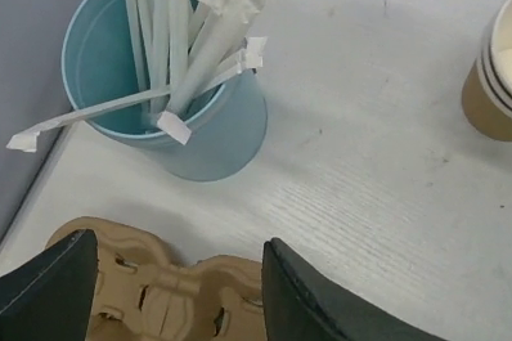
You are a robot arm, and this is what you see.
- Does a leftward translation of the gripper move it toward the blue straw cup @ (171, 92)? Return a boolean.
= true
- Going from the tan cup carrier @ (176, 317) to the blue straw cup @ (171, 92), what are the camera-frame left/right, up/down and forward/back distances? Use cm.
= left: 0.1, up: 14.9 and back: 5.3
